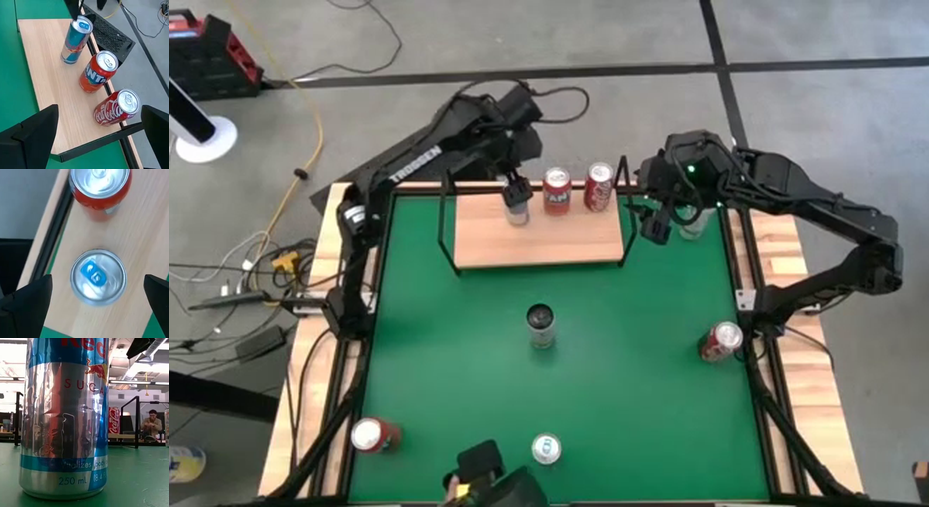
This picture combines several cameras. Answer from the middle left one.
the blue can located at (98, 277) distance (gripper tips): 4cm
